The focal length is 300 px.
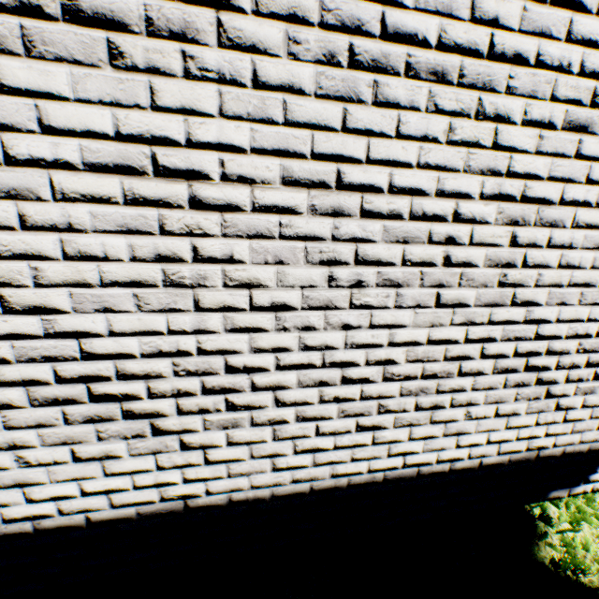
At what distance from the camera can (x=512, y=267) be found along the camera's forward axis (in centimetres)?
171

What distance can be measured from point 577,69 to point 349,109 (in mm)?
1158

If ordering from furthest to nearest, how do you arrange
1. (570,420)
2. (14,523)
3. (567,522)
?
(567,522) > (570,420) > (14,523)

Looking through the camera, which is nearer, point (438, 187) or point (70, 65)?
point (70, 65)

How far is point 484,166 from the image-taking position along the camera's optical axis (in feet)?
4.87

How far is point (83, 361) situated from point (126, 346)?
201 millimetres

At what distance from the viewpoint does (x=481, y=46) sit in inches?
51.6

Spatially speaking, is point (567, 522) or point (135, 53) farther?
point (567, 522)

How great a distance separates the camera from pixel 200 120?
46.7 inches

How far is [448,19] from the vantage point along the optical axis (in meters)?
1.25

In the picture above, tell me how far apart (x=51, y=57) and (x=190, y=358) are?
4.14ft

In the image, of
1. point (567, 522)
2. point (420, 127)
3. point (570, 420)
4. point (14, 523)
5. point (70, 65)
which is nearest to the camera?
point (70, 65)

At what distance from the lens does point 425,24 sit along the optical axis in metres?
1.24

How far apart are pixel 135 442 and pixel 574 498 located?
11.8 feet

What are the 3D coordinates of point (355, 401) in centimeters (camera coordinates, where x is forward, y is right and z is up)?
(178, 33, -61)

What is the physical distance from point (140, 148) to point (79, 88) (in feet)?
0.85

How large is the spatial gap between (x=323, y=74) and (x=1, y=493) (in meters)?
2.50

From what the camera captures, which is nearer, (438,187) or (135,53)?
(135,53)

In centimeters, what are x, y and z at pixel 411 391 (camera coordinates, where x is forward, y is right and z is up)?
(185, 69, -57)

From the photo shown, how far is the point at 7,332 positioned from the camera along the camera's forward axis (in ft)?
4.21

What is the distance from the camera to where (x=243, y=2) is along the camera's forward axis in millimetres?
1099

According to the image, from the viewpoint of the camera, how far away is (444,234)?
1.56 m

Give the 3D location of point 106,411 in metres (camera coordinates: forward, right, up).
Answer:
(1.49, -0.96, -0.56)
